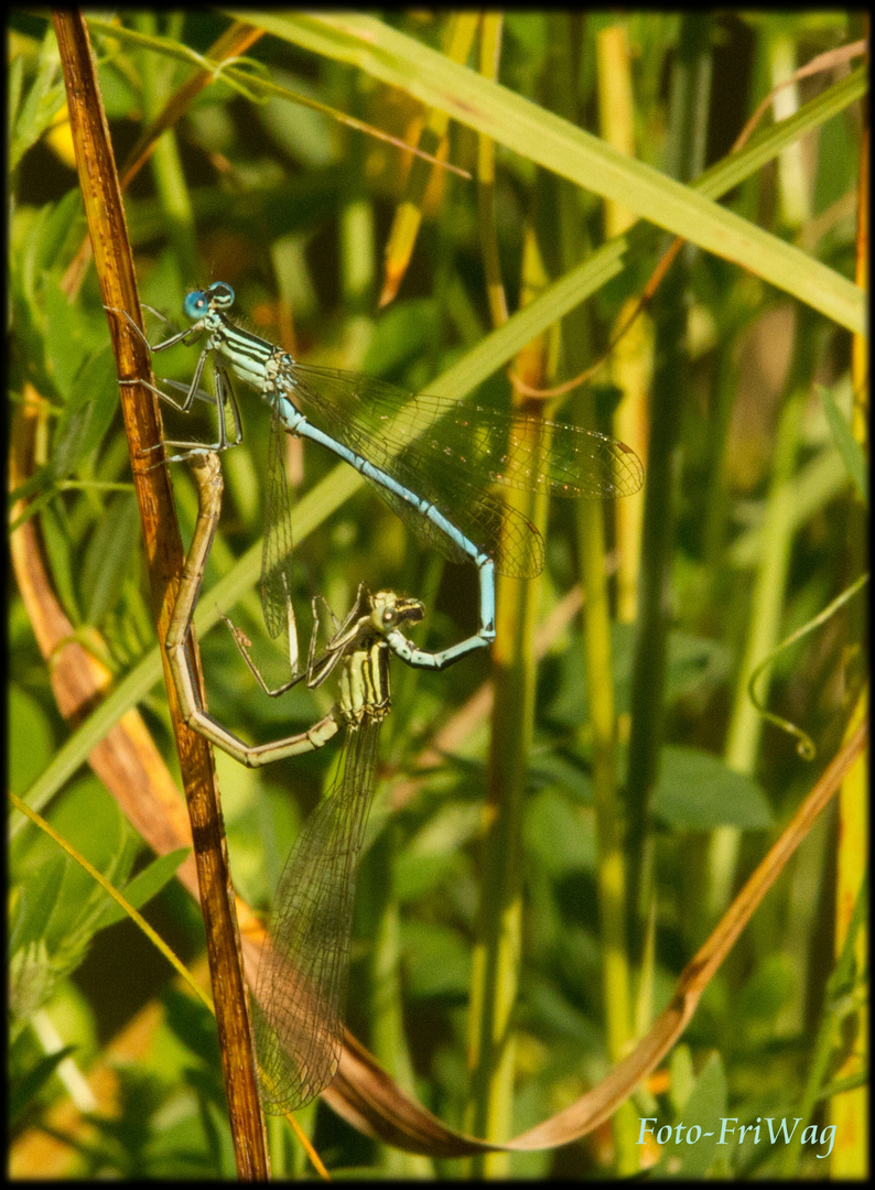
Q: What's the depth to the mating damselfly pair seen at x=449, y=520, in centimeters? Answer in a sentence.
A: The mating damselfly pair seen at x=449, y=520 lies at roughly 11 cm from the camera.
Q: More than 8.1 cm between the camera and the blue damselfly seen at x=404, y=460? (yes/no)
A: yes
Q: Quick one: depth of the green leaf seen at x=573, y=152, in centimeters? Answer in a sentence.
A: From the viewpoint of this photo, the green leaf seen at x=573, y=152 is 9 cm away.
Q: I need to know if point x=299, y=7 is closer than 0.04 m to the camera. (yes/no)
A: no
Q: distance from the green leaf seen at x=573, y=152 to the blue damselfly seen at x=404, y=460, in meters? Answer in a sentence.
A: Measured point to point, the green leaf seen at x=573, y=152 and the blue damselfly seen at x=404, y=460 are 0.03 m apart.
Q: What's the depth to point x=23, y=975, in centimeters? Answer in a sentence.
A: In camera coordinates, point x=23, y=975 has a depth of 9 cm.
